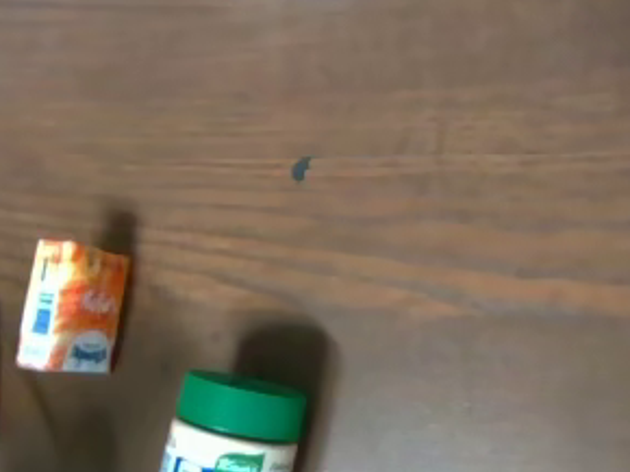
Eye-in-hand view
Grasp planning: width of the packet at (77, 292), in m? About 0.051 meters
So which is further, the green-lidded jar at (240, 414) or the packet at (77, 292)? The packet
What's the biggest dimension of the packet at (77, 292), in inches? About 2.9 inches
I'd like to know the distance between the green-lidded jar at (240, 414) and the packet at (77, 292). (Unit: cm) About 13.6 centimeters
